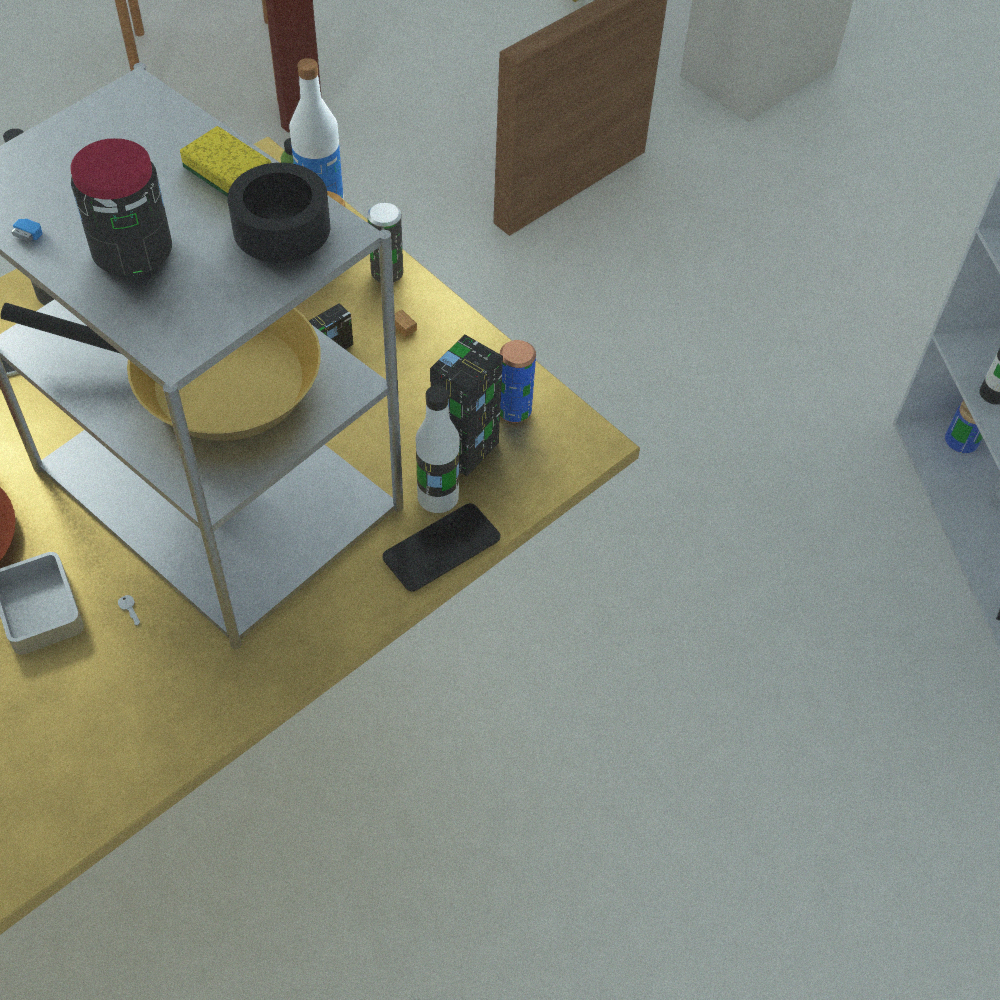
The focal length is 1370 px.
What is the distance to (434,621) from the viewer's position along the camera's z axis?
290.5cm

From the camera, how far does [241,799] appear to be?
2660mm

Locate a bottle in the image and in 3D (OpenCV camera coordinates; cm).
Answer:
(437,455), at (-8.5, -6.1, 186.3)

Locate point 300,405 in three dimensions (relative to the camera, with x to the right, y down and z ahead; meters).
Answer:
(-0.252, -0.119, 1.731)

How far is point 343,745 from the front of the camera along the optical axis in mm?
2733

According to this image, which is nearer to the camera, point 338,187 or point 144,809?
point 144,809

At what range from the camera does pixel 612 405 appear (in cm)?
326.6

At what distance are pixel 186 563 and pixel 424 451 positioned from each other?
36.7 centimetres

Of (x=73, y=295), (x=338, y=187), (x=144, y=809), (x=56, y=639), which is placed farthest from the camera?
(x=338, y=187)

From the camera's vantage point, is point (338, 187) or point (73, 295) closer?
point (73, 295)

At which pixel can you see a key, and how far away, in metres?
(129,607), 1.863 metres

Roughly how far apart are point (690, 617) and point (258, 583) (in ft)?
4.237

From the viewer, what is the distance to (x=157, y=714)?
5.826ft

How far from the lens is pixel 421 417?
2076 mm

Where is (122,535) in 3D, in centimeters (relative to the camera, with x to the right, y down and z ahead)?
(-52.9, 5.0, 191.9)

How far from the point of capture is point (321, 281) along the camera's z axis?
4.930ft

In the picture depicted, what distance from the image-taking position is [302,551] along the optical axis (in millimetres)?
1913

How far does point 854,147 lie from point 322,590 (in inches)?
100.87

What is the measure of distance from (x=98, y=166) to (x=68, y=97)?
106.13 inches
